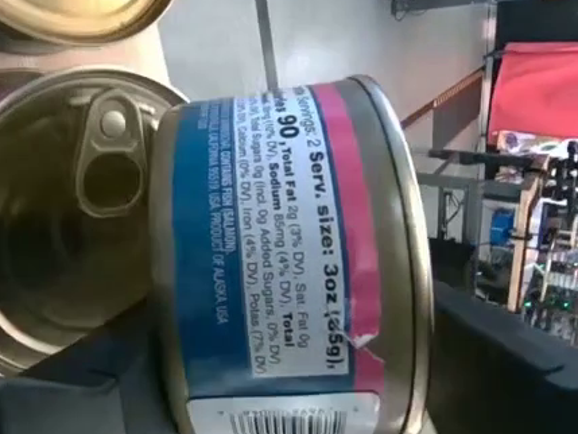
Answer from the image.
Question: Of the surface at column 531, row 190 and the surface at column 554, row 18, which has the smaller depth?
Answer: The surface at column 531, row 190 sits closer.

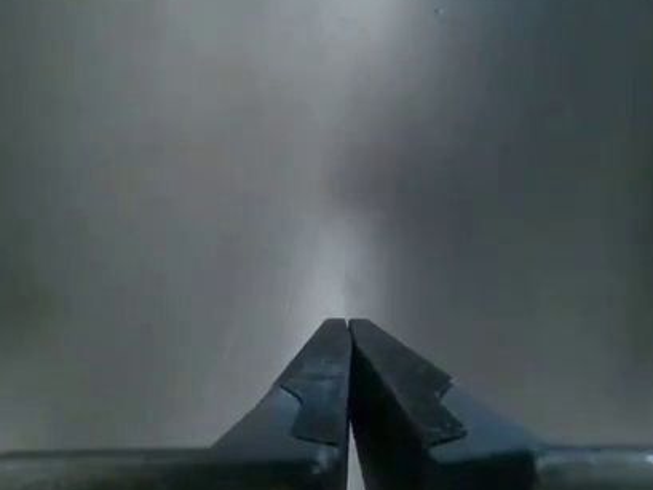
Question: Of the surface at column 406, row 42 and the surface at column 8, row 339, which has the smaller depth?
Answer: The surface at column 406, row 42 sits closer.

